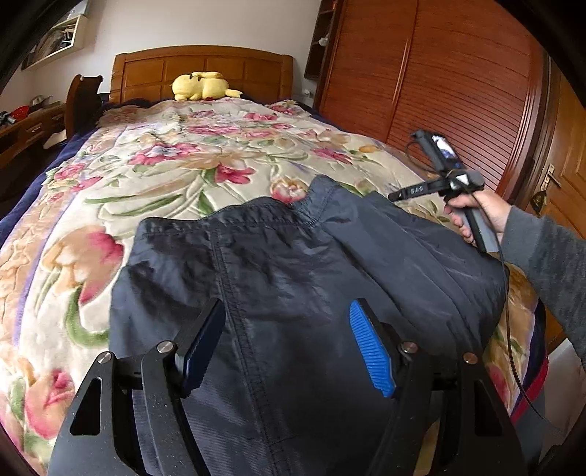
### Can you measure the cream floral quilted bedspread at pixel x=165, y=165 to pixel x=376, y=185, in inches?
approx. 20.5 inches

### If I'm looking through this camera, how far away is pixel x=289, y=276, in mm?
approx. 202 millimeters

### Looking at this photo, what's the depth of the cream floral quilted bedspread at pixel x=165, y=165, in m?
approx. 0.439 meters

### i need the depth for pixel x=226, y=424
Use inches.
approx. 3.6 inches

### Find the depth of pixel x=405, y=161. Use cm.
approx. 65.6 centimeters

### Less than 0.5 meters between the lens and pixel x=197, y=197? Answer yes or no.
yes

